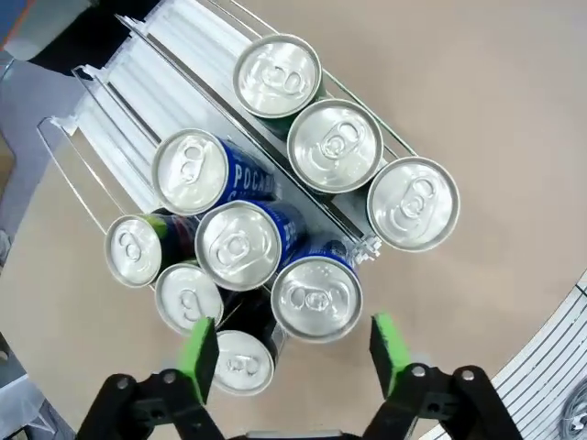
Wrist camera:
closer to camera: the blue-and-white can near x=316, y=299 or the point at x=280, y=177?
The blue-and-white can near x=316, y=299
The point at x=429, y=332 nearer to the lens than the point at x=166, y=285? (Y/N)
N
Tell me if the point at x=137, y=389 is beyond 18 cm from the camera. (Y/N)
N
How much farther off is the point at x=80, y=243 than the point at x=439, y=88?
Approx. 7.1 cm
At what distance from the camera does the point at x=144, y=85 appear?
Approx. 32.6 cm
